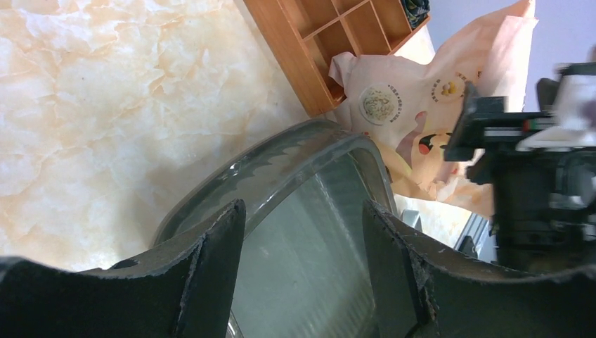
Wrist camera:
Need depth of the spot at column 307, row 62 from the camera.
A. 56 cm
B. 36 cm
B
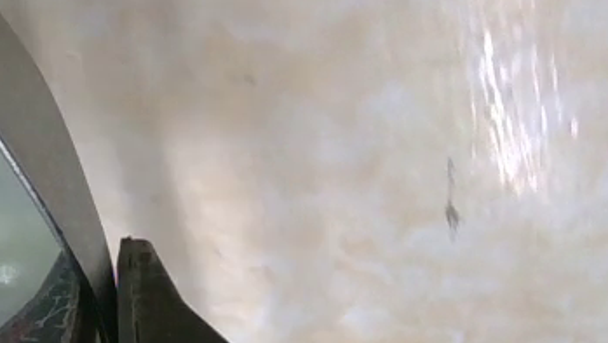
Need depth of the spot at column 441, row 101 from the camera.
A. 14 cm
B. 24 cm
B
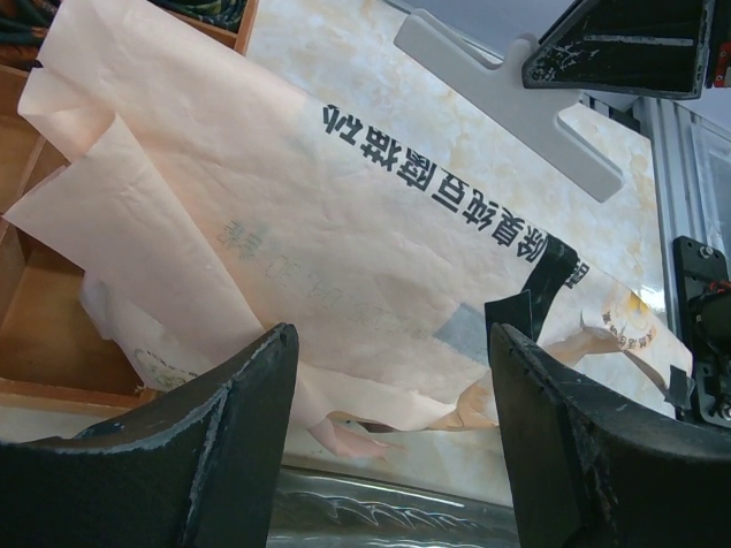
Need depth of the spot at column 242, row 152 from the camera.
A. 12 cm
B. 24 cm
C. 47 cm
A
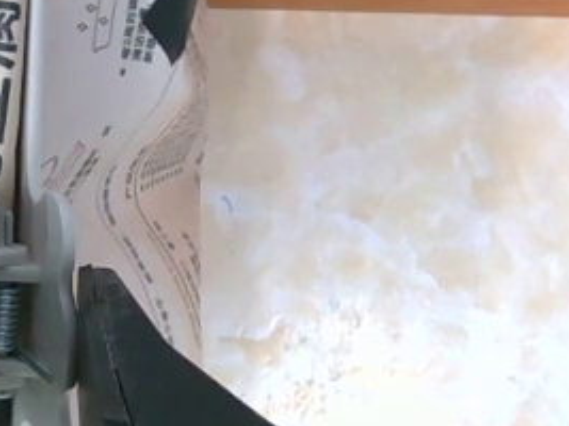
Need depth of the spot at column 429, row 316 from the camera.
A. 18 cm
B. 38 cm
B
